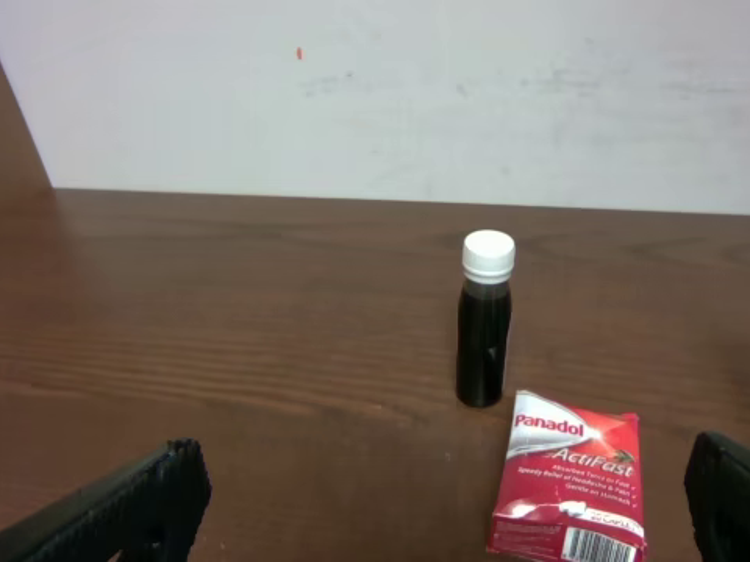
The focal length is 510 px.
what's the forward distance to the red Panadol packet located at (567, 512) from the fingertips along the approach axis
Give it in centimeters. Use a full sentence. Measured along the approach axis, the fingertips are short of the red Panadol packet located at (567, 512) by 9 centimeters.
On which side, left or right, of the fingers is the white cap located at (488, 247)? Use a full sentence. Horizontally, the white cap located at (488, 247) is offset from the gripper to the right.
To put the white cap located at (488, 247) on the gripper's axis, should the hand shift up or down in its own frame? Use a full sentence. To aim directly at the white cap located at (488, 247), the end effector must shift, in its own frame, down.
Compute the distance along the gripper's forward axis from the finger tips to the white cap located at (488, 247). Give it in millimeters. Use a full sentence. Projected onto the approach axis, the distance from the fingertips to the white cap located at (488, 247) comes to 196 millimeters.
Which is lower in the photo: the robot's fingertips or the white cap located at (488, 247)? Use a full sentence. The robot's fingertips are lower in the photo.
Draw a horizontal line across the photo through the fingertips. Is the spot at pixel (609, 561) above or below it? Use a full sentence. In the photo, the spot at pixel (609, 561) is below the fingertips.
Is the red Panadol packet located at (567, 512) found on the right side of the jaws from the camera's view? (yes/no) Yes
